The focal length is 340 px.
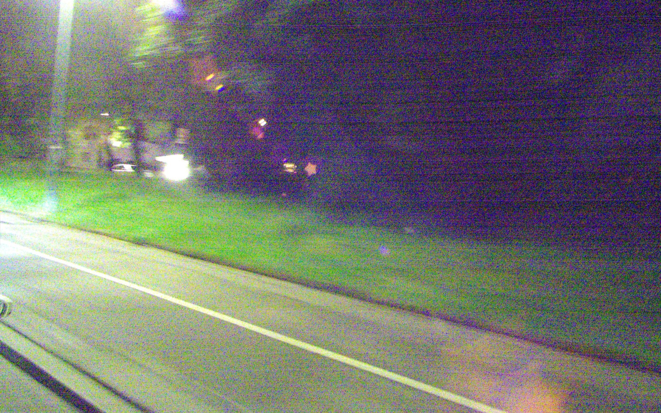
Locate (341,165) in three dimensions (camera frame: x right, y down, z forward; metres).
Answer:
(0.33, -1.64, 11.52)

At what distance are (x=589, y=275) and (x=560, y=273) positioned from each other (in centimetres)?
45

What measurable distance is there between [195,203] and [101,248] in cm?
309

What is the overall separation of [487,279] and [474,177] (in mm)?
10212

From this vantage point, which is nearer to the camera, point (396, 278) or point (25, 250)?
point (396, 278)

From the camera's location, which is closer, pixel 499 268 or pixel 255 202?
pixel 499 268

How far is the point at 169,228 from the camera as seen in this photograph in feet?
26.7

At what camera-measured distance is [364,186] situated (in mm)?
11210

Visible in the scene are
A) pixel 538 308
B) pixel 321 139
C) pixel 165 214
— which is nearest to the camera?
pixel 538 308

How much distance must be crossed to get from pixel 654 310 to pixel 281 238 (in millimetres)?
5934

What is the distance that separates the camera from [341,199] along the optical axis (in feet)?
39.7

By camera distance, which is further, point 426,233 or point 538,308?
point 426,233

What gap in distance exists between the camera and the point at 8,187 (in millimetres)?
12921

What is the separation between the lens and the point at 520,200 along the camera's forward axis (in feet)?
43.0

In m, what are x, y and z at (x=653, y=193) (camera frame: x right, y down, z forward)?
(11.40, -0.75, 12.06)

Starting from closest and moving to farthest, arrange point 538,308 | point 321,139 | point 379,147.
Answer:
point 538,308
point 379,147
point 321,139

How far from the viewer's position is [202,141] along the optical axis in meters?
13.9

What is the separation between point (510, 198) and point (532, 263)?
981 cm

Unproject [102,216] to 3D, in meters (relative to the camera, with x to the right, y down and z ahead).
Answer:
(-6.14, 0.01, 9.11)

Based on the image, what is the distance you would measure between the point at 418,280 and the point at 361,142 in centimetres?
680

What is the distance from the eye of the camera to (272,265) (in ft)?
19.8

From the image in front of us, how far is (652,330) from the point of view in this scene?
4075 millimetres

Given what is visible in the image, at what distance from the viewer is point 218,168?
14958mm
